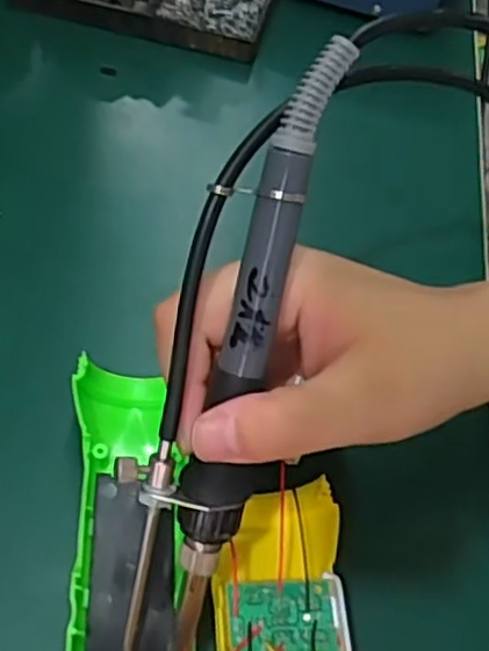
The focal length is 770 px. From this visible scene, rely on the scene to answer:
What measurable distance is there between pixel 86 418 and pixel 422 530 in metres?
0.142

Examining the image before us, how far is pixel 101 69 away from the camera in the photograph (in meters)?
0.444

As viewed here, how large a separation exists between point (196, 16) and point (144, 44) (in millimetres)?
38

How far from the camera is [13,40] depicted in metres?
0.454

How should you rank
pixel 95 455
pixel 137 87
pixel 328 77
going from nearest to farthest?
pixel 328 77
pixel 95 455
pixel 137 87

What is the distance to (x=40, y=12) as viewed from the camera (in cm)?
46.5

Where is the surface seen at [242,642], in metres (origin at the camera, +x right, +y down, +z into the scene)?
(-0.001, 0.104, 0.257)

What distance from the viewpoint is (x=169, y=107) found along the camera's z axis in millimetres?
435

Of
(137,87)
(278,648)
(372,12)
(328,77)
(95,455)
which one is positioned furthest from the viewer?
(372,12)

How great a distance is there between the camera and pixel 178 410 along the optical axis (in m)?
0.228

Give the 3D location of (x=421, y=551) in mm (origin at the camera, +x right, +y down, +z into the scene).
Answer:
(68, 89, 316)

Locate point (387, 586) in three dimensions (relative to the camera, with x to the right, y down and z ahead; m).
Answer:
(0.054, 0.100, 0.307)

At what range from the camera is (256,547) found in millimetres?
299

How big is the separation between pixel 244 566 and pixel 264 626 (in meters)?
0.036

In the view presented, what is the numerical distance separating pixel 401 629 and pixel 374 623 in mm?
10

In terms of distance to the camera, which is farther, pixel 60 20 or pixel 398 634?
pixel 60 20

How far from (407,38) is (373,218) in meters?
0.134

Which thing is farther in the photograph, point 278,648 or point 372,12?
point 372,12

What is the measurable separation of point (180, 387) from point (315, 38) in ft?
1.105

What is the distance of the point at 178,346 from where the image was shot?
22.5 cm

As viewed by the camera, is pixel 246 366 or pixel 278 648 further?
pixel 278 648

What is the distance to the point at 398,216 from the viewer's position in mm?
440

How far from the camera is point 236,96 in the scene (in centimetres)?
45.4
